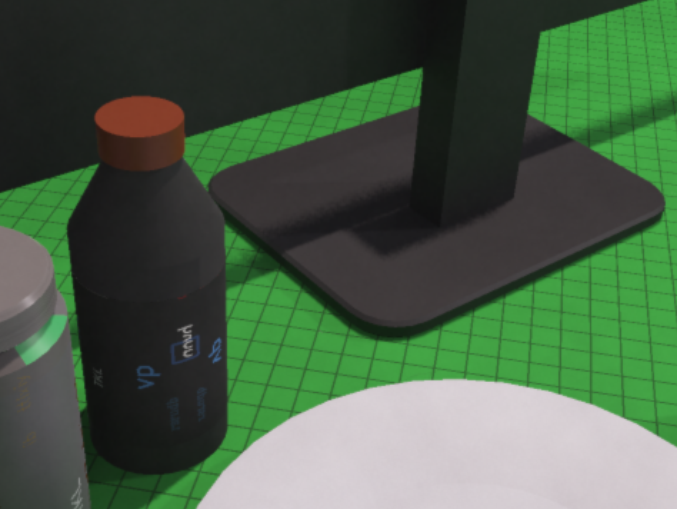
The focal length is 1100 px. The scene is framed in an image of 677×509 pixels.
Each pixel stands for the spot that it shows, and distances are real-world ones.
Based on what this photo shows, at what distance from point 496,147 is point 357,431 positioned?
0.198 meters

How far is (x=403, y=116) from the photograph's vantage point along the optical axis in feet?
2.247

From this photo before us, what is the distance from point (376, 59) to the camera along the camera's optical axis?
53.1 centimetres

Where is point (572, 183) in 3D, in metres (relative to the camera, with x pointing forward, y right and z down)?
(0.627, 0.133, -0.040)

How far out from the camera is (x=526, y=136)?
2.203 ft

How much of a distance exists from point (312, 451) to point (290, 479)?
0.017 m

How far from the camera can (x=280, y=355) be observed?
1.661ft

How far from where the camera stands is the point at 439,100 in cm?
55.0

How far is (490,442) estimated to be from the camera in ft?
1.478

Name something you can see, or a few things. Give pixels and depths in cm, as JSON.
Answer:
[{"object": "bottle", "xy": [150, 295], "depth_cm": 39.1}, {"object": "monitor", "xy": [263, 13], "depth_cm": 47.6}]

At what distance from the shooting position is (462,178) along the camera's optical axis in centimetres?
57.3

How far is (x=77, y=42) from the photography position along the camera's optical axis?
1.404 ft

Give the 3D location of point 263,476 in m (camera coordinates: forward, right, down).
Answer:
(0.423, -0.029, 0.085)
